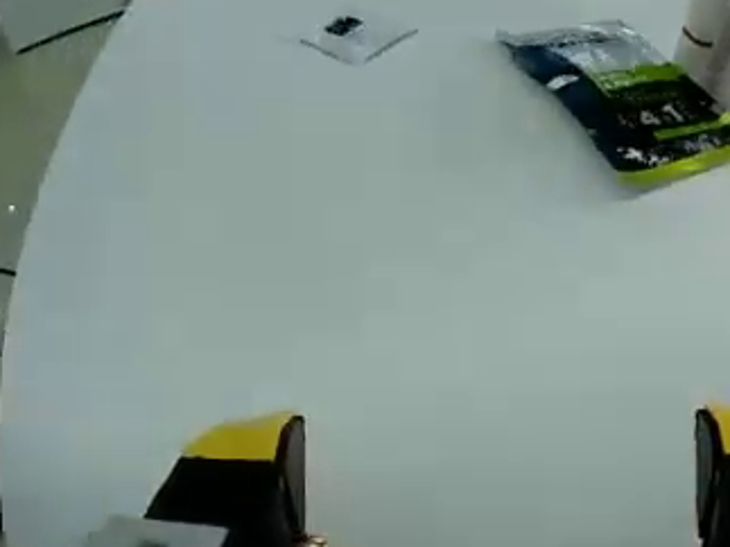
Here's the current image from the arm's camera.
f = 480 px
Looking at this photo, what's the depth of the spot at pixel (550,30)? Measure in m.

0.293 metres

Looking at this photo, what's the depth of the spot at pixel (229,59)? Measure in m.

0.308 metres

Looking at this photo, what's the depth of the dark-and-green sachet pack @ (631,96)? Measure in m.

0.244 metres

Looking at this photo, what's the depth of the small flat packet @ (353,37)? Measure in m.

0.307 metres

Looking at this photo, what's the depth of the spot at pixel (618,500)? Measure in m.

0.141 metres

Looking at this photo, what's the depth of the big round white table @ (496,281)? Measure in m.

0.195 metres

